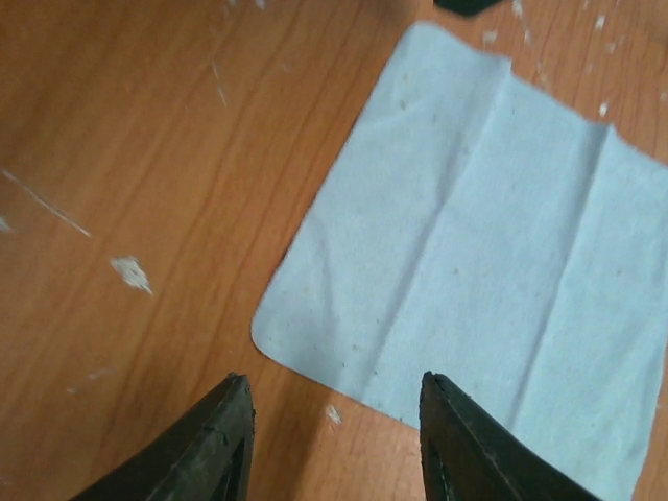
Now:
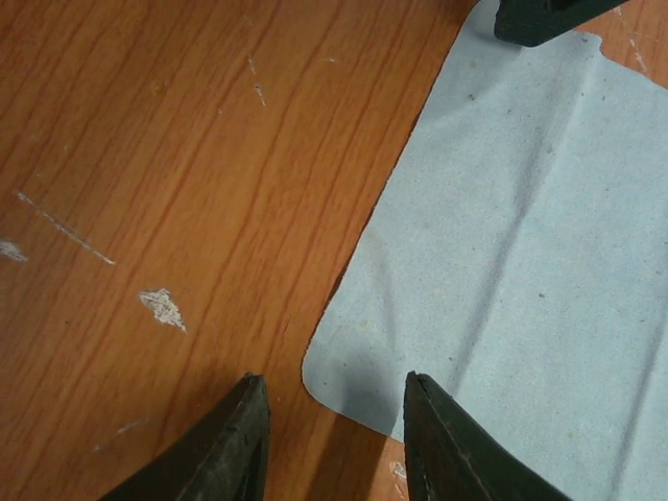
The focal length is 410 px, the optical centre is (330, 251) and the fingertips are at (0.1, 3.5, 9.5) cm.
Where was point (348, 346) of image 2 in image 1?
[292, 308]
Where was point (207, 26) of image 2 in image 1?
[177, 36]
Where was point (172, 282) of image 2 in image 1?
[140, 251]
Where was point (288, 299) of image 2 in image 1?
[241, 268]
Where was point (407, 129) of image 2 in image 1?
[347, 130]
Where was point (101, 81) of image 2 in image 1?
[81, 78]
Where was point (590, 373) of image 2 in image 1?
[493, 336]
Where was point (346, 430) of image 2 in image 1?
[287, 379]
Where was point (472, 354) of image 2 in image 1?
[396, 317]
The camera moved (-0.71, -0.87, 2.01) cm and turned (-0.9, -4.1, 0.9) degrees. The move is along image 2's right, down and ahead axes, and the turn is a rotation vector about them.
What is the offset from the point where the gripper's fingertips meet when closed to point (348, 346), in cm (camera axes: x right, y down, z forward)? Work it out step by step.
Same point in image 1: (292, 308)
Lens distortion: small
With the camera's turn undone = (292, 308) rotated by (0.9, 4.1, -0.9) degrees = (322, 302)
Disparity in y = 302 - 346 = -44 px
Pixels from centre = 302 - 251 = 51 px
Depth = (focal length × move down - pixels from centre × move ahead) / disparity = (410 × (-0.87) - 51 × 2.01) / (-44) = (-356.7 - 102.51) / (-44) = -459.21 / (-44) = 10.4 cm
Right of the camera = (x - centre x) × depth / focal length = (348 - 330) × 10.4 / 410 = 0.5 cm
Down from the camera = (y - centre y) × depth / focal length = (346 - 251) × 10.4 / 410 = 2.4 cm
Offset = (right, down, depth) - fingertips = (0.5, 2.4, 10.4) - (0.1, 3.5, 9.5) = (0.4, -1.1, 0.9) cm
Between the fingers? maybe
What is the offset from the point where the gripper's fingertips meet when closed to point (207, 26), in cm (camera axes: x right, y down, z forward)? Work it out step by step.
Same point in image 1: (177, 36)
Lens distortion: small
With the camera's turn undone = (177, 36) rotated by (0.9, 4.1, -0.9) degrees = (205, 35)
Disparity in y = 35 - 26 = 9 px, too small to triangulate
Depth ≈ 11.3 cm
Right of the camera = (x - centre x) × depth / focal length = (207 - 330) × 11.3 / 410 = -3.4 cm
Down from the camera = (y - centre y) × depth / focal length = (26 - 251) × 11.3 / 410 = -6.2 cm
Offset = (right, down, depth) - fingertips = (-3.4, -6.2, 11.3) - (0.1, 3.5, 9.5) = (-3.5, -9.7, 1.8) cm
Between the fingers? no
